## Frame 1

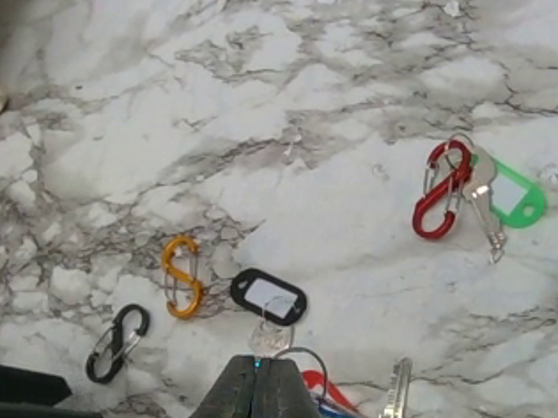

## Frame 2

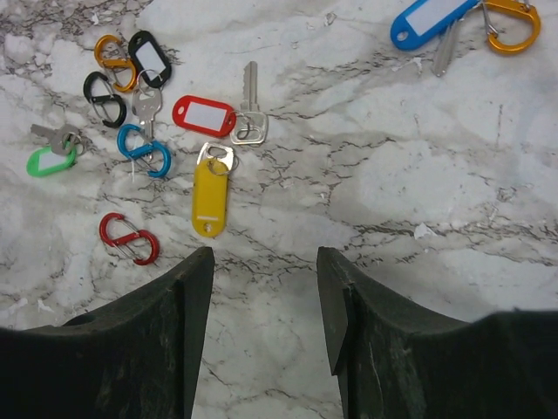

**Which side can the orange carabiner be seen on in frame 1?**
Left.

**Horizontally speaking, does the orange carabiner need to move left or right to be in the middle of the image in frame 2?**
Right.

